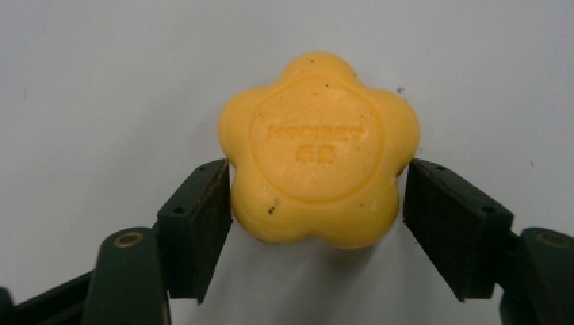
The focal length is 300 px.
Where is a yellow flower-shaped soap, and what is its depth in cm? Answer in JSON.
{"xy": [320, 132], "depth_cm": 8.6}
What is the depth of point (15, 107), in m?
0.137
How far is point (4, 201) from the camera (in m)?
0.126
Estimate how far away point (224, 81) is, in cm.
13.0
